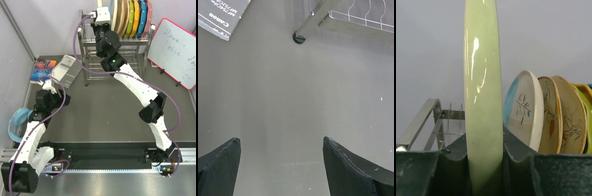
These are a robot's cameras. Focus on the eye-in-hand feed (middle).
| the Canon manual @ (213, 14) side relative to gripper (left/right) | Left |
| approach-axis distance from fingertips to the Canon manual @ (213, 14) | 21.8 centimeters |
